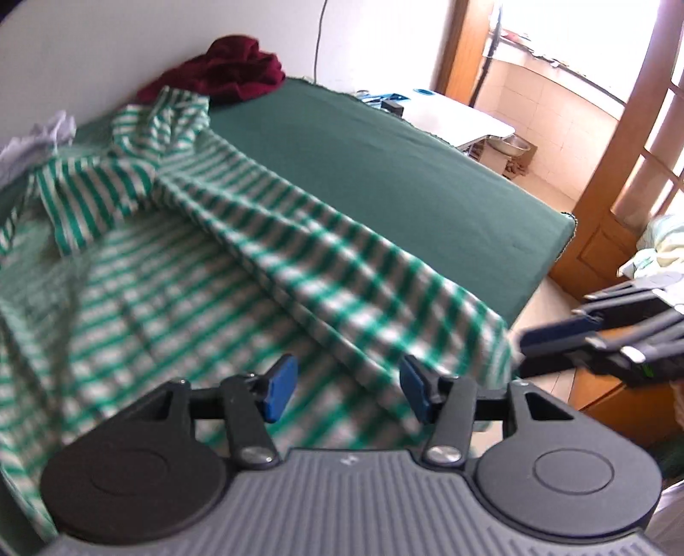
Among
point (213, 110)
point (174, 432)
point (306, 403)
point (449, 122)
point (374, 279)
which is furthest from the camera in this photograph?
point (449, 122)

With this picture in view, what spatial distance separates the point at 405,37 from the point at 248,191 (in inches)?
45.12

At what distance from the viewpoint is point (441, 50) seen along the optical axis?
1.118m

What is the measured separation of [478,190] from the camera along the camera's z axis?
33.6cm

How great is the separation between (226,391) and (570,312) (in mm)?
1676

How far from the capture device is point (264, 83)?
1.673ft

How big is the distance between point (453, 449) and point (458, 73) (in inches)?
64.94

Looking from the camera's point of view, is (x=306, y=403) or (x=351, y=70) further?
(x=351, y=70)

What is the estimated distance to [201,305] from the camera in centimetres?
19.0

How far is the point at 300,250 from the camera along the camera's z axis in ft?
0.739

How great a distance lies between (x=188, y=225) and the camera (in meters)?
0.240

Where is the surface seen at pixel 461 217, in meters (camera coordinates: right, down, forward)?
(0.108, -0.065, 0.293)

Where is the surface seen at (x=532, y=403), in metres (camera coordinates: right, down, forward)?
(0.054, 0.036, 0.078)

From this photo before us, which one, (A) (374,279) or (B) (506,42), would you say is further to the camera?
(B) (506,42)

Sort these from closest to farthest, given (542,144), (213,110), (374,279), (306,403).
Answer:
(306,403), (374,279), (213,110), (542,144)

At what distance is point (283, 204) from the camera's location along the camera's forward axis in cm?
25.9

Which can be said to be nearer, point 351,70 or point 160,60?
point 160,60

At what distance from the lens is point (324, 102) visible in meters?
0.486

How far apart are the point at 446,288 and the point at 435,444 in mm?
154

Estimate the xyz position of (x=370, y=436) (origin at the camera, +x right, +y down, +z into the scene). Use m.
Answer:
(0.010, 0.078, 0.148)

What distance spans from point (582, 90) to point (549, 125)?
1.508 ft

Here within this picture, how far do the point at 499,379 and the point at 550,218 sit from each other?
0.251 meters

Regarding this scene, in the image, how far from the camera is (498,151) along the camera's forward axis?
1.904 m
